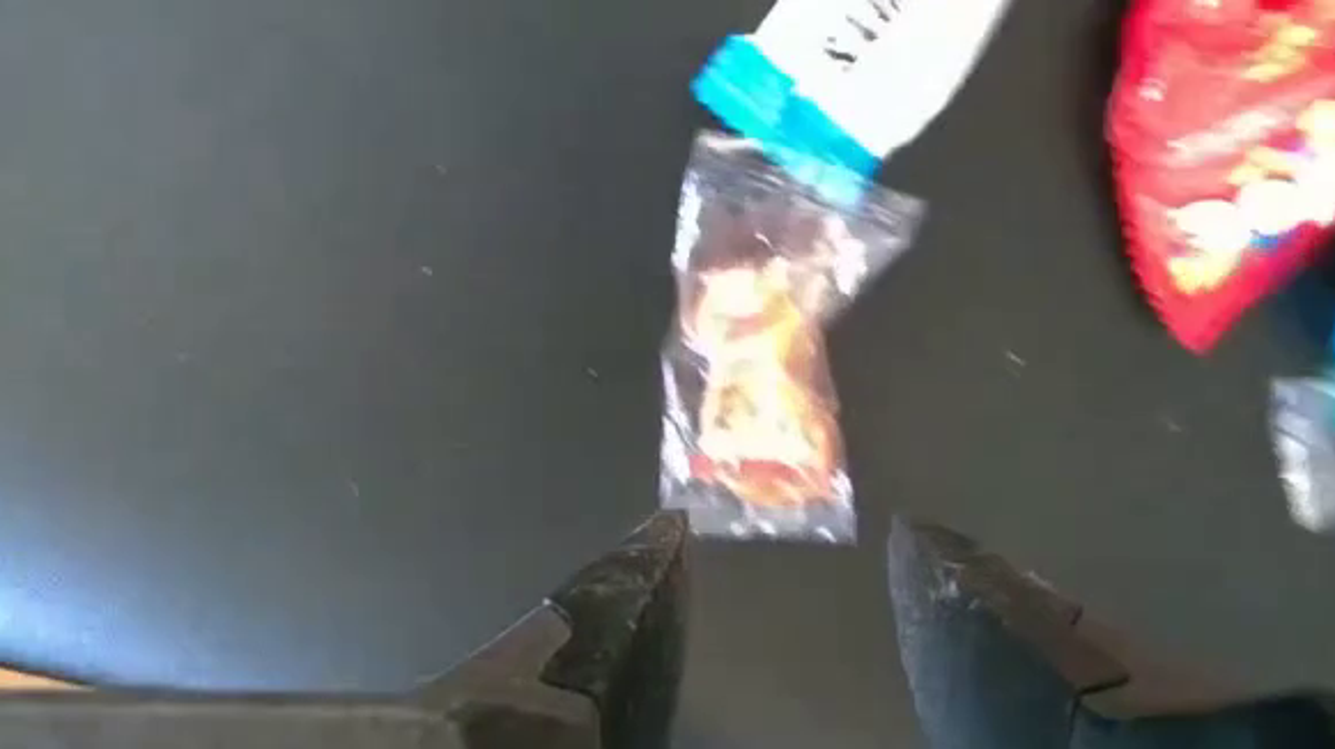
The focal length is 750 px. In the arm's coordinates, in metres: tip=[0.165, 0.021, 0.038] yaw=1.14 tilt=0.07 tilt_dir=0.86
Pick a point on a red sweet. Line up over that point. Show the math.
Red sweet: at (1285, 102)
Going straight down, the gripper lands at: (764, 430)
Offset right in the image ≈ 0.089 m
Offset up in the image ≈ 0.062 m
Image right, in the arm's axes = (cos(yaw), sin(yaw)) = (cos(1.14), sin(1.14)) = (0.418, 0.909)
Image up, in the arm's axes = (-sin(yaw), cos(yaw)) = (-0.909, 0.418)
Move = offset right × image right + offset up × image up = 0.089 × (0.418, 0.909) + 0.062 × (-0.909, 0.418) = (-0.019, 0.107) m
Target = tip + move = (0.165, 0.021) + (-0.019, 0.107) = (0.146, 0.128) m
Length of the move = √((-0.019)² + 0.107²) = 0.109 m
Lined up before the move (within 0.02 m)? 0.109 ≥ 0.02, so no
